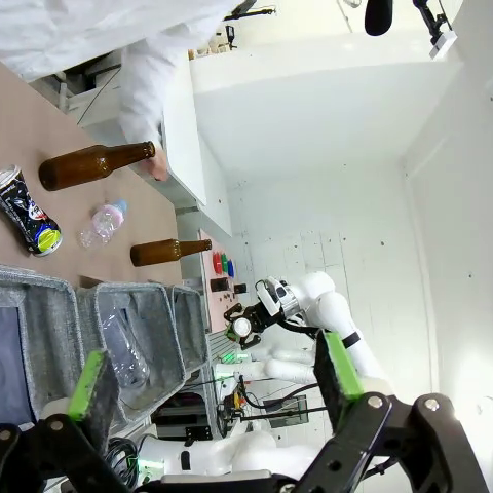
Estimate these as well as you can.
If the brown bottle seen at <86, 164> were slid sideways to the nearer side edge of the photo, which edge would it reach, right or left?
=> Left.
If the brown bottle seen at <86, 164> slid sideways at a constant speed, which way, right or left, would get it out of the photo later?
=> Right.
